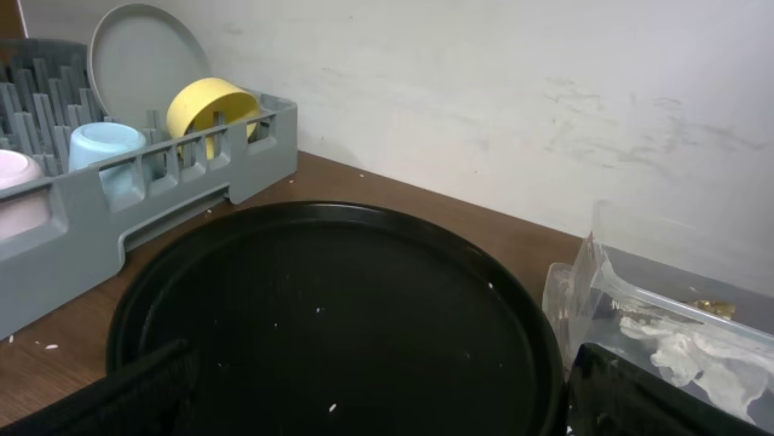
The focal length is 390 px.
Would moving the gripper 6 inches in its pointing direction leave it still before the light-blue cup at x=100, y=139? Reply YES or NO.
YES
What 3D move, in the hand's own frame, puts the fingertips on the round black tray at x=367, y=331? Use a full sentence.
It's 0.6 inches to the left, 6.3 inches down and 7.7 inches forward in the gripper's frame.
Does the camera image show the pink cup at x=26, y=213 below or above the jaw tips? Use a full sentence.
The pink cup at x=26, y=213 appears above the jaw tips in the camera image.
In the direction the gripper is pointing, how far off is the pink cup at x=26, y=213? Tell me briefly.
7.1 inches from the fingertips.
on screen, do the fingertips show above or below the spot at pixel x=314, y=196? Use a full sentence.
The fingertips appear below the spot at pixel x=314, y=196 in the picture.
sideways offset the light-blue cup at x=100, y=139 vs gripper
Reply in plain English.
10.1 inches to the left to line up with the light-blue cup at x=100, y=139.
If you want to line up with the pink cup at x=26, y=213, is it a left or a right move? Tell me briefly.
Left, judging by the image.
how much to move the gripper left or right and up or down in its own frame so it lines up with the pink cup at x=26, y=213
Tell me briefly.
Move 10.1 inches to the left and 1.7 inches down.
